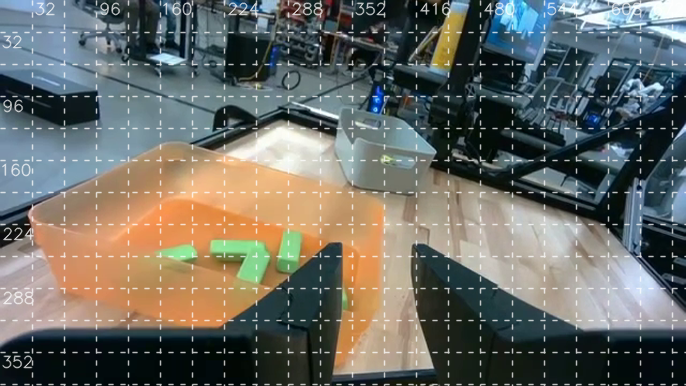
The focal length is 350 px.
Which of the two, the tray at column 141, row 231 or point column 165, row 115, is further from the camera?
point column 165, row 115

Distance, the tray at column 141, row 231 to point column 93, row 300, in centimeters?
roughly 8.4 centimetres

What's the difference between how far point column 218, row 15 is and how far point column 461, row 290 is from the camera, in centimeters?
roughly 341.9 centimetres

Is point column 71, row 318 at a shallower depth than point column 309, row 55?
yep

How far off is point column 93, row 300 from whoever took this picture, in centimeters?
roughly 25.4 centimetres

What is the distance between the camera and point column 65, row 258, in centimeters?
roughly 23.7 centimetres

